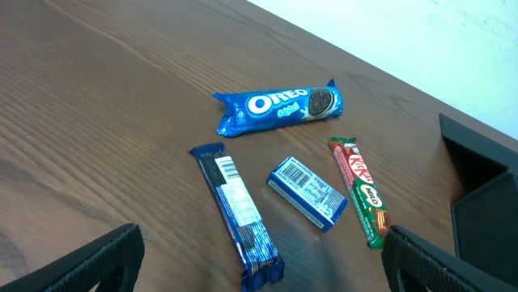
The blue Oreo packet at (265, 109) sits 21.7 cm from the gripper's fingertips.
